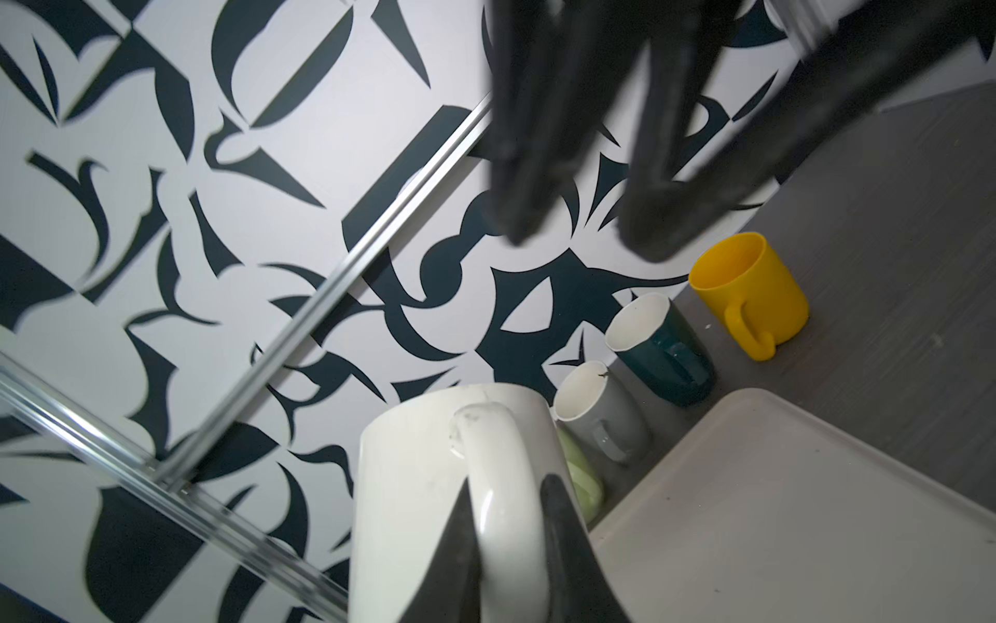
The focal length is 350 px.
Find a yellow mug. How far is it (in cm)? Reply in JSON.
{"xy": [742, 280], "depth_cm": 34.2}
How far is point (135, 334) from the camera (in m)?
0.534
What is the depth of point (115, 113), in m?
0.483
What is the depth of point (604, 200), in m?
0.587
